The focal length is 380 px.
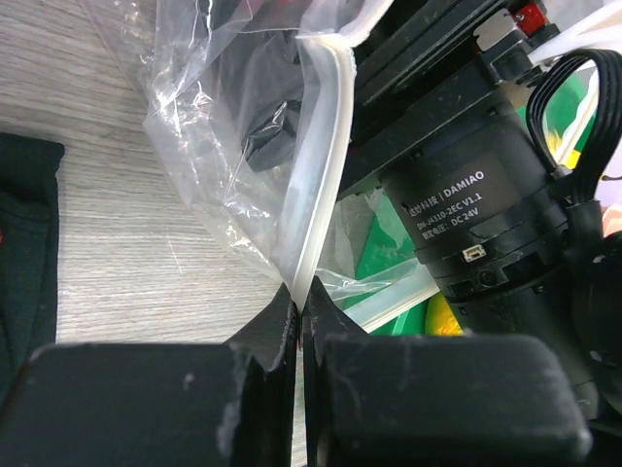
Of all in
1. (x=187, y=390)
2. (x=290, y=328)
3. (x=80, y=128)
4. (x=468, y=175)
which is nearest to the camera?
(x=187, y=390)

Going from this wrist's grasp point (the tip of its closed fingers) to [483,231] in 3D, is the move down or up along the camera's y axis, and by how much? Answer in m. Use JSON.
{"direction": "up", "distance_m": 0.020}

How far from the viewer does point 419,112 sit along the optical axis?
12.2cm

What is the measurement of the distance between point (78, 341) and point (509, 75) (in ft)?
0.760

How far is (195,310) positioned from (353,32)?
0.598 ft

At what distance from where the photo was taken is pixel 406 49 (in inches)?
4.52

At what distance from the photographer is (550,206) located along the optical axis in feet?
0.415

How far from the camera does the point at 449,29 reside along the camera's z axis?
10.7 cm

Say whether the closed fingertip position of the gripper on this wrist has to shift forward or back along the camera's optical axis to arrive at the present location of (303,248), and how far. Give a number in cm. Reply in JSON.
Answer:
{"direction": "back", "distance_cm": 2.0}

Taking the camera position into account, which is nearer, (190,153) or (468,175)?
(468,175)

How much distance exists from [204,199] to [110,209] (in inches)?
1.90

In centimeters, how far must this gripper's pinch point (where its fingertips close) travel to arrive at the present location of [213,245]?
10.0

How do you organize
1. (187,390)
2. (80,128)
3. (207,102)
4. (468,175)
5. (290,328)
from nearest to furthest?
(187,390) < (290,328) < (468,175) < (80,128) < (207,102)

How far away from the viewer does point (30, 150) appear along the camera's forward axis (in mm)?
156

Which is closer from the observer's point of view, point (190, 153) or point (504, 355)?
point (504, 355)

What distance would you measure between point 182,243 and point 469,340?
0.670 ft

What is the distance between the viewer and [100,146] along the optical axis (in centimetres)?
17.8

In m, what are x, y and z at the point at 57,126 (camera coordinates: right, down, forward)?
(-0.112, -0.048, 0.166)

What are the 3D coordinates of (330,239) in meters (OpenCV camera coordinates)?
(0.014, 0.003, 0.292)

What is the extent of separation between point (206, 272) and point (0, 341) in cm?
10.3

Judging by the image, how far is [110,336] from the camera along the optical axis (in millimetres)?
209

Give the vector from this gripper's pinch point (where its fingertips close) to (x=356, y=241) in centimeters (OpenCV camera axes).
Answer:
(3.9, -1.3, 16.0)

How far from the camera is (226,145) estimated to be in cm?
20.7

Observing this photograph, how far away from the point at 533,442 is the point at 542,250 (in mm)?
113

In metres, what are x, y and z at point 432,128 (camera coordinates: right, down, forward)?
(0.039, -0.034, 0.122)

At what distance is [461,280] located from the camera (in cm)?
14.1

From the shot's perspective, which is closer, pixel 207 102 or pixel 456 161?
pixel 456 161
